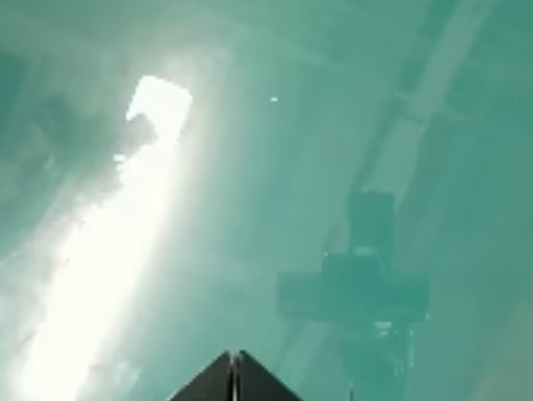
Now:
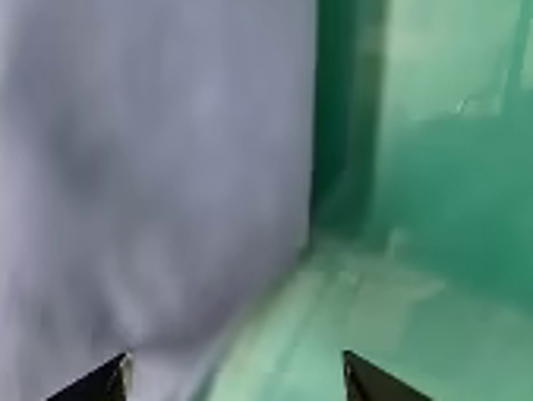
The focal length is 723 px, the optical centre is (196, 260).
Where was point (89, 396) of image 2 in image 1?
on the gripper
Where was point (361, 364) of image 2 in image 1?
on the gripper
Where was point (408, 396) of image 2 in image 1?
on the gripper
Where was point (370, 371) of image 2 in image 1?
on the gripper
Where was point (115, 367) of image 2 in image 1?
on the gripper
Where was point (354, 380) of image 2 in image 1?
on the gripper
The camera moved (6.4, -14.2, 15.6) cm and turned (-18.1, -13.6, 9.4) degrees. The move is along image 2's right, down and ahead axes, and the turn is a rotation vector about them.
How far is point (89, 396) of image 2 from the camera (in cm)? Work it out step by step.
In image 1: it moves with the camera, so can't triangulate
Estimated depth ≈ 14.0 cm
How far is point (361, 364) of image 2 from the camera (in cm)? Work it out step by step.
In image 1: it moves with the camera, so can't triangulate
Estimated depth ≈ 15.8 cm
